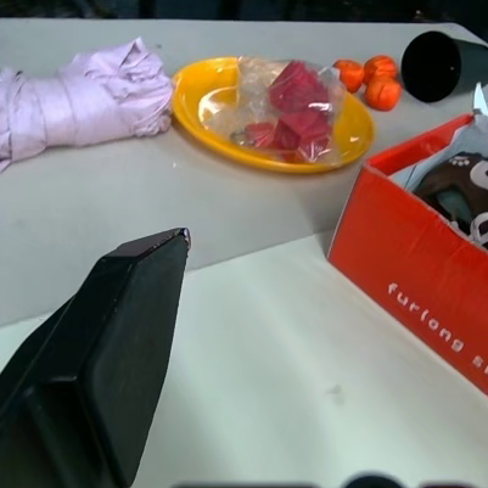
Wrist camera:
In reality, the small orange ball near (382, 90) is 4.0 centimeters wide.
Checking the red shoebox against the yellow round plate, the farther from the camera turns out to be the yellow round plate.
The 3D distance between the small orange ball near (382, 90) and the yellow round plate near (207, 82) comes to 19.6 centimeters.
